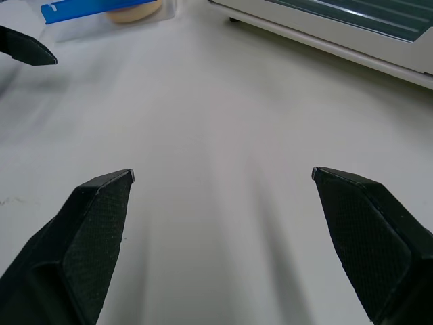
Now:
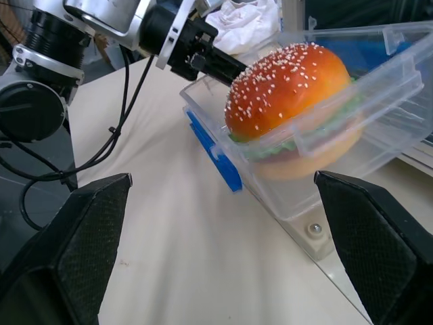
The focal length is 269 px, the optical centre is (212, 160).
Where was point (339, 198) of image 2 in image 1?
on the gripper
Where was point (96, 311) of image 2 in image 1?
on the gripper
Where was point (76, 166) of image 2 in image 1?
out of view
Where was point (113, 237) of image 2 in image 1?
on the gripper
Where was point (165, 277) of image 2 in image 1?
[45, 217]
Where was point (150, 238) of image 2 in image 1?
[31, 178]
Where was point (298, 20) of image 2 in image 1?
out of view
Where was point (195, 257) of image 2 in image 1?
hidden
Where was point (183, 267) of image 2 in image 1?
hidden
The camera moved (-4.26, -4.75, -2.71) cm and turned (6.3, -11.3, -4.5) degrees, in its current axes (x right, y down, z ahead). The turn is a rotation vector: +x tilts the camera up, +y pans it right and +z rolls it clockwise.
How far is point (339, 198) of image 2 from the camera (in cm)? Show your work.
Same point in image 1: it moves with the camera, so can't triangulate
Estimated depth ≈ 8.5 cm
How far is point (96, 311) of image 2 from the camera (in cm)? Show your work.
Same point in image 1: it moves with the camera, so can't triangulate
Estimated depth ≈ 7.0 cm
